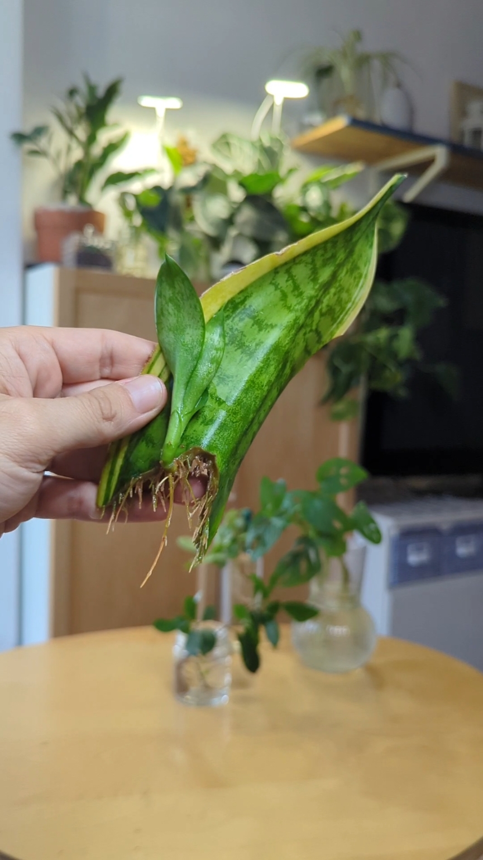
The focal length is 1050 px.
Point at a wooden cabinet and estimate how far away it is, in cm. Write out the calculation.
Pixel: (122, 556)
Opposite edges: (96, 628), (153, 283)
Apparent span = √((153 - 96)² + (628 - 283)²) = 350 px
True span ≈ 67.2 cm
Depth = focal length · true span / apparent span = 1050 · 67.2 / 350 = 201.6 cm
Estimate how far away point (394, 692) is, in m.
1.311
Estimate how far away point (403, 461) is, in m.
2.618
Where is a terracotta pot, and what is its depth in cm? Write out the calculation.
Pixel: (62, 228)
Opposite edges: (37, 243), (94, 209)
Apparent span = √((94 - 37)² + (243 - 209)²) = 66 px
True span ≈ 13.4 cm
Depth = focal length · true span / apparent span = 1050 · 13.4 / 66 = 213.2 cm
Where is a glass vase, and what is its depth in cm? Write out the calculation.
Pixel: (337, 617)
Opposite edges: (329, 671), (349, 550)
Apparent span = √((349 - 329)² + (671 - 550)²) = 123 px
True span ≈ 15.7 cm
Depth = focal length · true span / apparent span = 1050 · 15.7 / 123 = 134.0 cm
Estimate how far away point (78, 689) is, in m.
1.286
